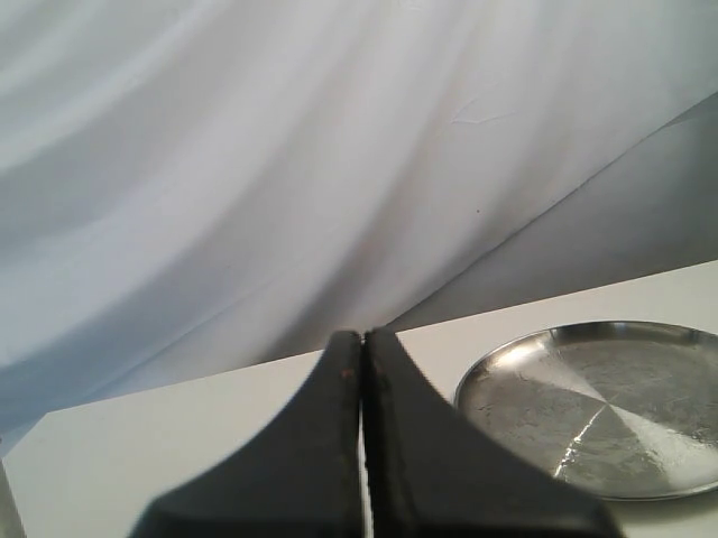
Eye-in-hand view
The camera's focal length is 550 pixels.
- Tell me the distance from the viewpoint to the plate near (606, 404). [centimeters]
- Approx. 35.2 centimeters
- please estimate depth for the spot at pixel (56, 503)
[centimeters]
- Approx. 43.3 centimeters
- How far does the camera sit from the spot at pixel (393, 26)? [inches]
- Approx. 24.7 inches
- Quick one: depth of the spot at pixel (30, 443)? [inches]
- Approx. 21.5 inches
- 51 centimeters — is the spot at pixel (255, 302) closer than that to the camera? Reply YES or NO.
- NO
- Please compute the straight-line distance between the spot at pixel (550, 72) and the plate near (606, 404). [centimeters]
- Approx. 43.4 centimeters
